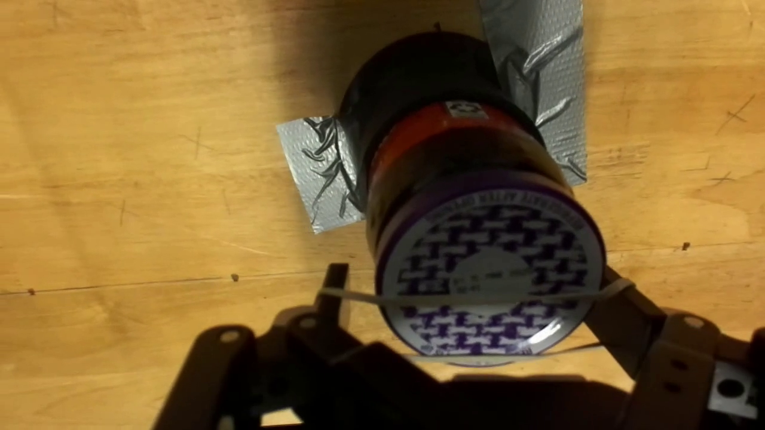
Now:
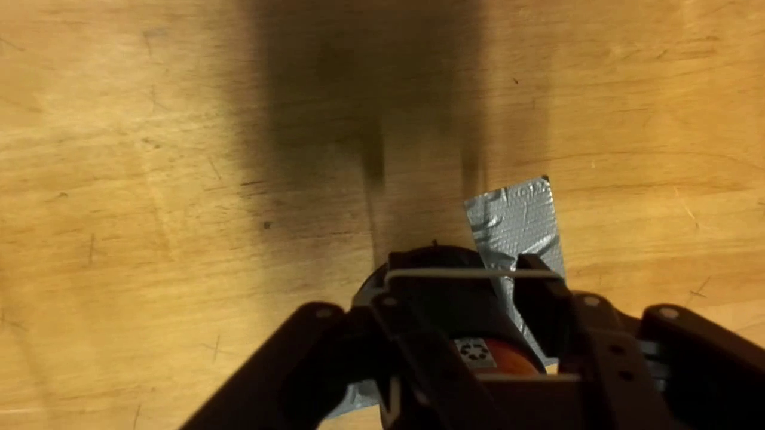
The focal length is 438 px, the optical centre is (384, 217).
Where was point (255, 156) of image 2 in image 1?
out of view
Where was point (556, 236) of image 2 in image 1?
[579, 28]
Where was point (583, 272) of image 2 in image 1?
[606, 78]
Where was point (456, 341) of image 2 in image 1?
[447, 102]
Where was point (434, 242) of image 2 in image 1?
[436, 27]
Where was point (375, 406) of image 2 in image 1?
[364, 221]
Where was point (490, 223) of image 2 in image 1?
[503, 5]
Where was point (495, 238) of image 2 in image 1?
[507, 25]
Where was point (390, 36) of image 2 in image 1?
out of view
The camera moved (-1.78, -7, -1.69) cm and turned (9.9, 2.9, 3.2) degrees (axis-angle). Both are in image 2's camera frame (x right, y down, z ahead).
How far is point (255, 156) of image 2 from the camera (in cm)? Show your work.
Same point in image 1: out of view, so can't triangulate
Estimated depth ≈ 21.9 cm
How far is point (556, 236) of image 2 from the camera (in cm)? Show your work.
Same point in image 1: (579, 28)
Lens distortion: small
Corrected for the turn = (579, 28) rotated by (-9.9, -2.9, -3.2) degrees = (535, 106)
Parallax in y = 106 − 236 = -130 px
Pixels from centre = 106 − 217 = -111 px
Depth = (focal length × move down − pixels from centre × move ahead) ÷ parallax = (438 × (-7) − (-111) × (-1.69)) ÷ (-130) = (-3066 − 187.59) ÷ (-130) = -3253.59 ÷ (-130) = 25.0 cm
